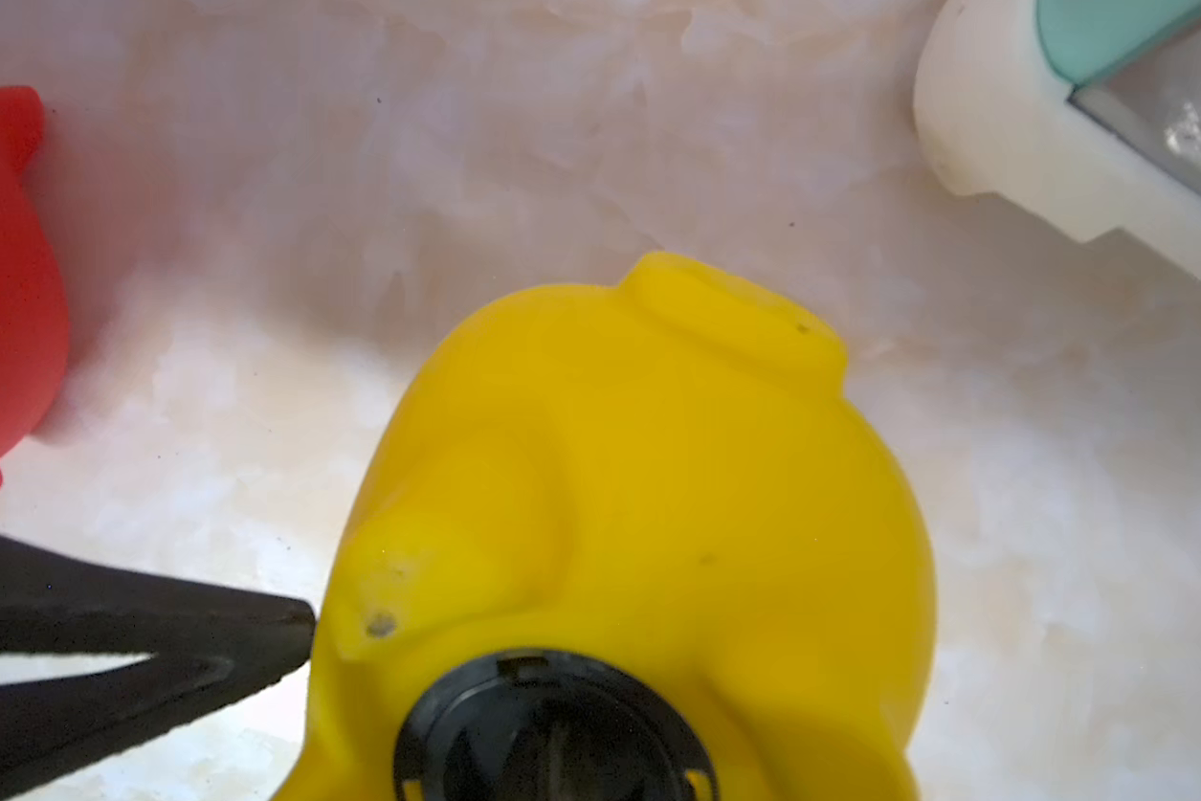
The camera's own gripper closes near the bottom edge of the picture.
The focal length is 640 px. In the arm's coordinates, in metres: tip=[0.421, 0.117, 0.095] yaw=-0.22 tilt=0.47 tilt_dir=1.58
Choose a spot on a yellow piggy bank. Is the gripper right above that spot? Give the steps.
Yellow piggy bank: pixel (633, 502)
Where the gripper would land: (589, 588)
Gap right in the picture ≈ 0.011 m
Gap up in the picture ≈ 0.038 m
Picture right, in the arm's axes = (cos(yaw), sin(yaw)) = (cos(-0.22), sin(-0.22)) = (0.976, -0.218)
Picture up, in the arm's axes = (-sin(yaw), cos(yaw)) = (0.218, 0.976)
Move = gap right · picture right + gap up · picture up = 0.011 · (0.976, -0.218) + 0.038 · (0.218, 0.976) = (0.019, 0.035) m
New position = tip + move = (0.421, 0.117) + (0.019, 0.035) = (0.440, 0.152) m
Length of the move = √(0.019² + 0.035²) = 0.040 m
Lined up (within 0.02 m)? 0.040 ≥ 0.02, so no
